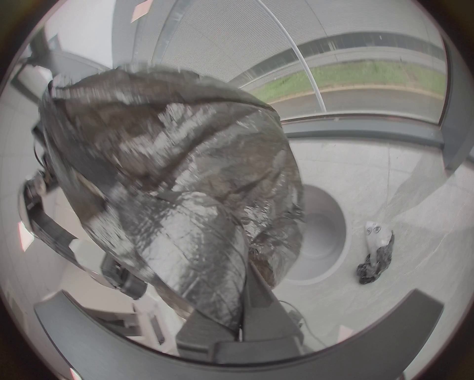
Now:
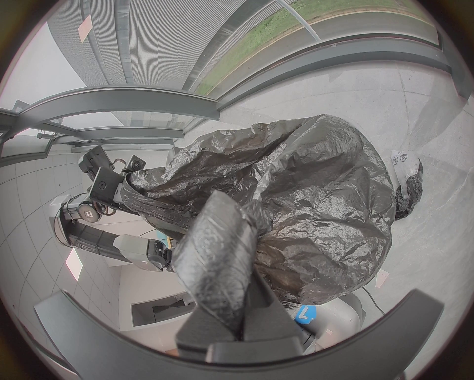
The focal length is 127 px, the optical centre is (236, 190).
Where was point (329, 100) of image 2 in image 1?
[319, 167]
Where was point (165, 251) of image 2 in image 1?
[122, 271]
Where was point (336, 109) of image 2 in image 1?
[323, 177]
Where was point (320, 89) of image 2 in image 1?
[313, 156]
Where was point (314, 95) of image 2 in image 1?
[306, 159]
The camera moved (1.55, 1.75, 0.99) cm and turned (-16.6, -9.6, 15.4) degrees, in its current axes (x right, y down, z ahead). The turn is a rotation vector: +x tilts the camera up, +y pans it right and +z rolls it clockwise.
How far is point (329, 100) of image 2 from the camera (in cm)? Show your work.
Match in image 1: (319, 167)
Lens distortion: too large to triangulate
Depth by eye ≈ 32.6 cm
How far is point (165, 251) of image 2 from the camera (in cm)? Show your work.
Match in image 1: (122, 271)
Lens distortion: too large to triangulate
Depth by eye ≈ 33.6 cm
